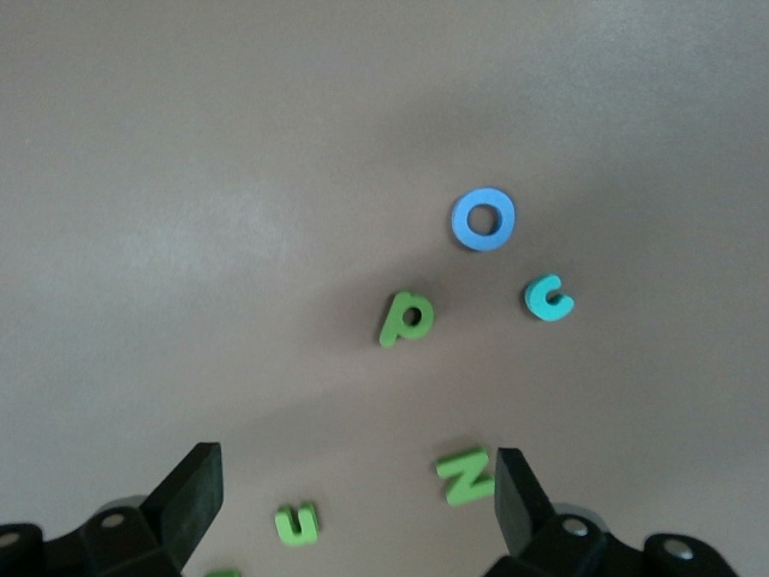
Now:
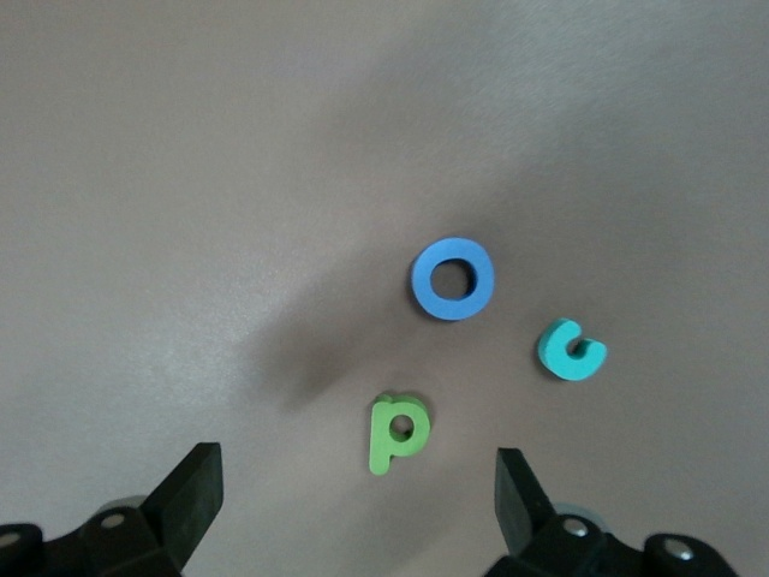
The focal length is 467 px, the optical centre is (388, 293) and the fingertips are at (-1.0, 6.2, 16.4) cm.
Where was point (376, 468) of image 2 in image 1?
[384, 341]
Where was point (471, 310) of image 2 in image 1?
[489, 246]
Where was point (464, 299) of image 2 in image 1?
[487, 236]
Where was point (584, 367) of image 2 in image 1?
[555, 312]
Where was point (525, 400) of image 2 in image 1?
[505, 326]
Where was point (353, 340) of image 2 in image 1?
[396, 243]
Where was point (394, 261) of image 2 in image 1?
[444, 194]
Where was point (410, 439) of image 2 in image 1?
[416, 326]
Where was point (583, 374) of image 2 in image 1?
[553, 317]
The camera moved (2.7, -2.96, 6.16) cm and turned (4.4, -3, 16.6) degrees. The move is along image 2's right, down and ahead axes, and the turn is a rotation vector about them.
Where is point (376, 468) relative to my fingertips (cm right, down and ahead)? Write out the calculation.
Match in image 1: (384, 341)
Lens distortion: small
Without the rotation = (384, 341) rotated by (-4.4, 3, -16.6) degrees = (427, 373)
Shift in y = 373 - 468 = -95 px
Pixels from centre = 373 - 293 = 80 px
Depth = (focal length × move down - pixels from centre × move ahead) / shift = (467 × (-2.96) - 80 × 6.16) / (-95) = (-1382.32 - 492.8) / (-95) = -1875.12 / (-95) = 19.7 cm
Right of the camera = (x - centre x) × depth / focal length = (376 - 388) × 19.7 / 467 = -0.5 cm
Down from the camera = (y - centre y) × depth / focal length = (468 - 293) × 19.7 / 467 = 7.4 cm
From the fingertips = (right, down, depth) - fingertips = (-0.5, 7.4, 19.7) - (-1.0, 6.2, 16.4) = (0.5, 1.2, 3.3) cm
Is that point where the fingertips would close? no
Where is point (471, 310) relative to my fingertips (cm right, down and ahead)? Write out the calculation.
Match in image 1: (489, 246)
Lens distortion: small
Without the rotation = (489, 246) rotated by (-4.4, 3, -16.6) degrees = (501, 251)
Shift in y = 251 - 310 = -59 px
Pixels from centre = 251 - 293 = -42 px
Depth = (focal length × move down - pixels from centre × move ahead) / shift = (467 × (-2.96) - (-42) × 6.16) / (-59) = (-1382.32 - (-258.72)) / (-59) = -1123.6 / (-59) = 19.0 cm
Right of the camera = (x - centre x) × depth / focal length = (471 - 388) × 19.0 / 467 = 3.4 cm
Down from the camera = (y - centre y) × depth / focal length = (310 - 293) × 19.0 / 467 = 0.7 cm
From the fingertips = (right, down, depth) - fingertips = (3.4, 0.7, 19.0) - (-1.0, 6.2, 16.4) = (4.4, -5.5, 2.6) cm
Is that point where the fingertips would close? no
